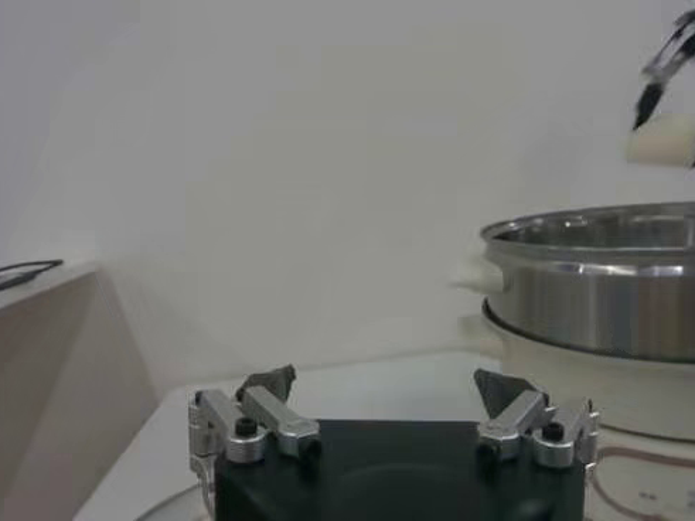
1. distance the spot at pixel (x=46, y=51) and the spot at pixel (x=75, y=105)
I need it in mm. Answer in a sentence.
In the real scene, the spot at pixel (x=46, y=51) and the spot at pixel (x=75, y=105) are separated by 76 millimetres, point to point.
2. depth of the spot at pixel (x=572, y=122)
I need it in mm. Answer in a sentence.
The z-distance from the camera to the spot at pixel (x=572, y=122) is 660 millimetres.
3. the depth at the spot at pixel (x=46, y=51), in mm? Answer in a sentence.
The spot at pixel (x=46, y=51) lies at roughly 640 millimetres from the camera.
4. depth from camera for the spot at pixel (x=75, y=105)
I need it in mm. Answer in a sentence.
The depth of the spot at pixel (x=75, y=105) is 653 millimetres.
5. The spot at pixel (x=661, y=190) is less than 1600 millimetres from camera, true? Yes or no?
Yes
